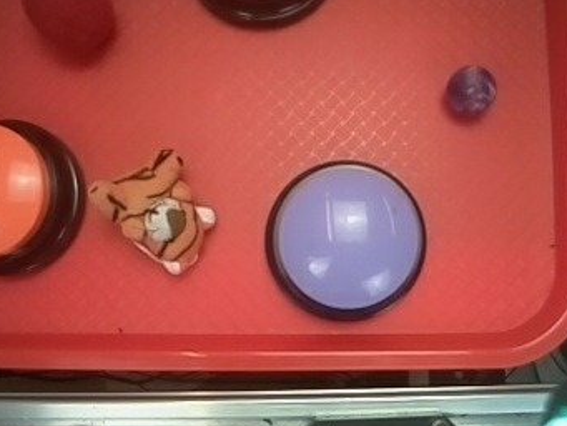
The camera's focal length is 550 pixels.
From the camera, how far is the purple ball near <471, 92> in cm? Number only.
29.4
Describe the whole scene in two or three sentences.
A red tray with a textured surface holds several round buttons with dark rims, a small striped plush toy and a small shiny ball. One button is lavender, another is orange and cut off by the left edge, and only the dark rim of a third shows at the top. A blurry red object sits in the upper left corner.
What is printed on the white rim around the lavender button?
The rim is black, with no visible print.
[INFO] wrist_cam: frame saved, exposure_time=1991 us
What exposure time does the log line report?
1991 us
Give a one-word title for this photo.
Buttons
